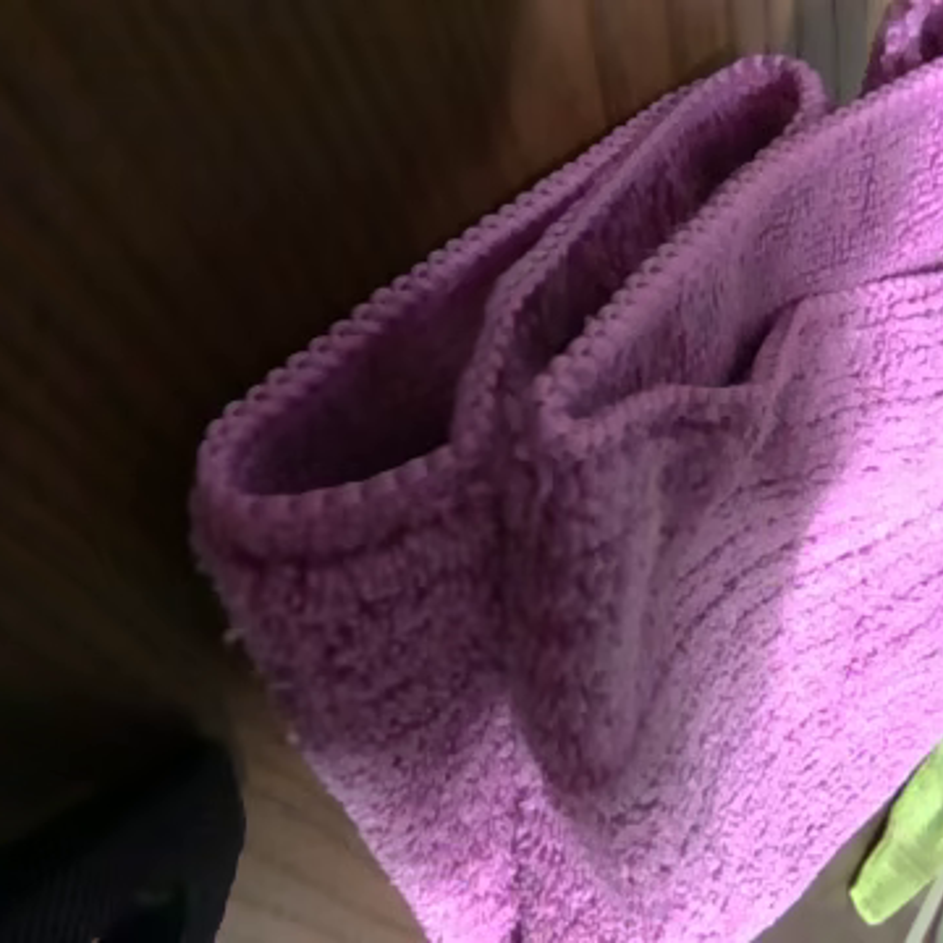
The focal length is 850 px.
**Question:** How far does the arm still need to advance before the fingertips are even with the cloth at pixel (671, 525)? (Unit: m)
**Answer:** Roughly 0.011m.

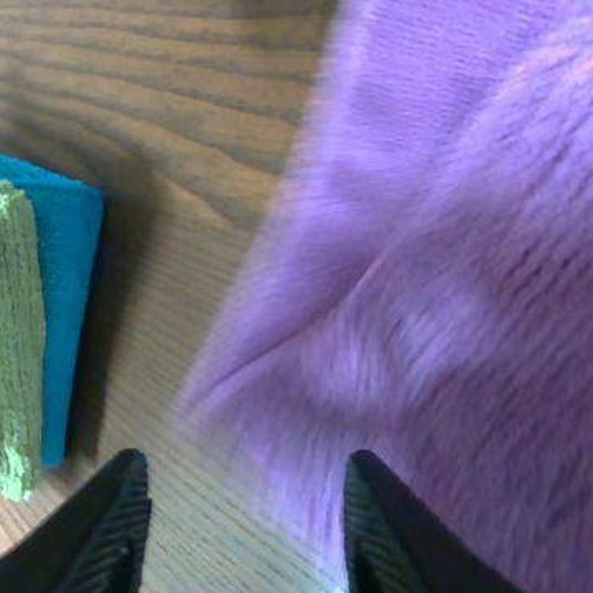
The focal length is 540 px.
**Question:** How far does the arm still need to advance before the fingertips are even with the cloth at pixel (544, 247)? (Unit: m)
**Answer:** Roughly 0.039m.

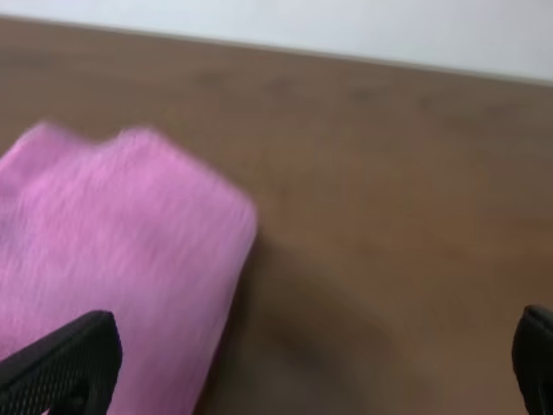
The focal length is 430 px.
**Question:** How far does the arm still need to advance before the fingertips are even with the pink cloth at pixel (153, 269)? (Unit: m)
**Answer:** Roughly 0.122m.

